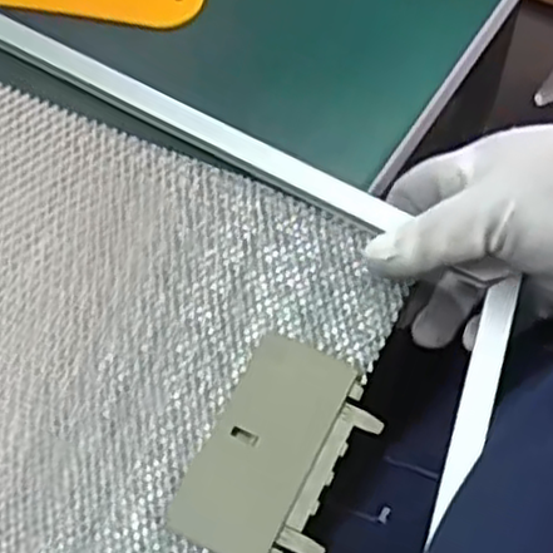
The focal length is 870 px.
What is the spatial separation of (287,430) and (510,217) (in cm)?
11.5

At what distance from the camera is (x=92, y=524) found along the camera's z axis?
32.9cm

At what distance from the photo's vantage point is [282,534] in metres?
0.317

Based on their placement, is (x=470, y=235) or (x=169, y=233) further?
(x=169, y=233)

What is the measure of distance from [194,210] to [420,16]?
0.170m

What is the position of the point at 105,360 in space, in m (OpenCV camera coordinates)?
(-0.069, 0.034, 0.353)

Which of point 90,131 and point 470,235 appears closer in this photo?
point 470,235

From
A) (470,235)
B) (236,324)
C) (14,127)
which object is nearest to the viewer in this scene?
(470,235)

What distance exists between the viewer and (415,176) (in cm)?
36.6

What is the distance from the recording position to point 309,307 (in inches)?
14.13

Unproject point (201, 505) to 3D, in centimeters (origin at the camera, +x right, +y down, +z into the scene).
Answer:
(-2.8, 8.5, 32.3)

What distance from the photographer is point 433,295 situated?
367 millimetres

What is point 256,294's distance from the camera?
1.191 feet

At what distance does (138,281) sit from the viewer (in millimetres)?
366

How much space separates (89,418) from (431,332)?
144mm

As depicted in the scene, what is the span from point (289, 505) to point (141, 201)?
0.146 m

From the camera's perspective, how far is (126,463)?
0.338 metres

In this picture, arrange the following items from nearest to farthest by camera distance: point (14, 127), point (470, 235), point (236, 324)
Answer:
point (470, 235) < point (236, 324) < point (14, 127)

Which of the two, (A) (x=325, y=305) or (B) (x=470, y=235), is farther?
(A) (x=325, y=305)

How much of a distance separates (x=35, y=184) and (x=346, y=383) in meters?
0.163

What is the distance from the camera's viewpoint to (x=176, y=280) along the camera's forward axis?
0.366m

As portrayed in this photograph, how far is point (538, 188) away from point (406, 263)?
0.056 meters

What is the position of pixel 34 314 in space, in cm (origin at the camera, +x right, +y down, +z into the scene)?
(-10.0, 1.6, 36.1)
